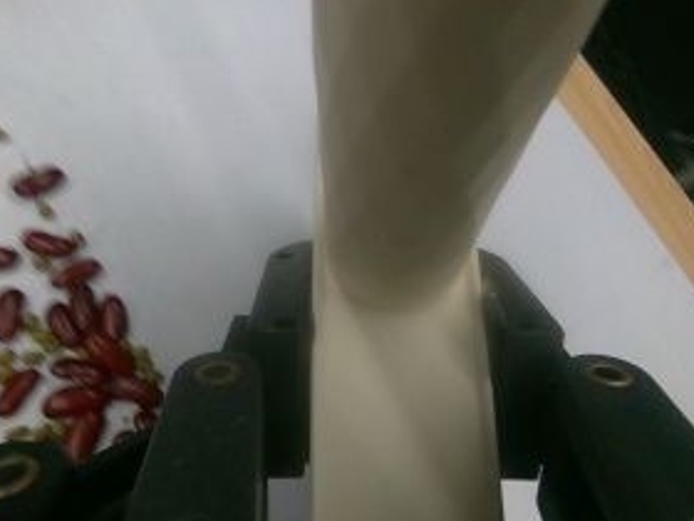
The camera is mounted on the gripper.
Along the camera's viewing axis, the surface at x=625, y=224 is 301 mm out.
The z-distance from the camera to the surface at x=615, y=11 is 1635 mm.
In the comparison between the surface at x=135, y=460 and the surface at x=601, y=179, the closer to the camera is the surface at x=135, y=460.
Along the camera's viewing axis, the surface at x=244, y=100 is 227 mm out.
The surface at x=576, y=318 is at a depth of 251 mm.
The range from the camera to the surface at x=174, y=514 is 50 mm.
